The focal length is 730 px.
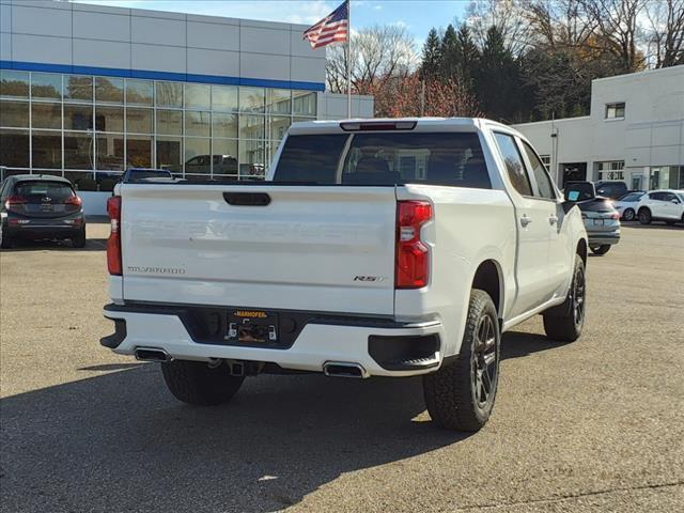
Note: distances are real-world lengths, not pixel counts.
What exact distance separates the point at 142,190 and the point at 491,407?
2.61 m

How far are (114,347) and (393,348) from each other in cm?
173

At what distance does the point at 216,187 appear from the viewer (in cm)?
417

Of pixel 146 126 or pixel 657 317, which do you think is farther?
pixel 146 126

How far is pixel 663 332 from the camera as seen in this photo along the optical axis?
7934mm

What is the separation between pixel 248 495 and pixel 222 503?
156 millimetres

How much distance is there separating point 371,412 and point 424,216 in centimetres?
194

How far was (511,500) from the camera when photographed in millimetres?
3736

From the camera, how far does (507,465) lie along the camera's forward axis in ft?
13.8

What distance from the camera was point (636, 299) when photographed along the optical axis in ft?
33.9

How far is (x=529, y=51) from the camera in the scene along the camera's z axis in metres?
74.9

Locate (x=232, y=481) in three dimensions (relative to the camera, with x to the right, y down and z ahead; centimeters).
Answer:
(-60, 123, 401)

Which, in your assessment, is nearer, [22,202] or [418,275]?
[418,275]

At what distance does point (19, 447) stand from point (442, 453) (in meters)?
2.62

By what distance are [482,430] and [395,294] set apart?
146cm

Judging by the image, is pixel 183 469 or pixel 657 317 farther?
pixel 657 317

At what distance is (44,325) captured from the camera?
821 centimetres

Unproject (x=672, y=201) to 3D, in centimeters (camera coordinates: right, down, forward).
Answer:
(1452, -242, 3222)

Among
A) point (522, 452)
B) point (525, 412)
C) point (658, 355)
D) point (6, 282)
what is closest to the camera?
point (522, 452)

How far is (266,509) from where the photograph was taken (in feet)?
12.0

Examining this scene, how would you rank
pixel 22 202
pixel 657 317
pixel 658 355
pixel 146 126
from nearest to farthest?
pixel 658 355 → pixel 657 317 → pixel 22 202 → pixel 146 126

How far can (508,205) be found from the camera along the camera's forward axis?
5.17 metres

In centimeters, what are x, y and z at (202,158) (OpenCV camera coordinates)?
(-605, -424, 3184)
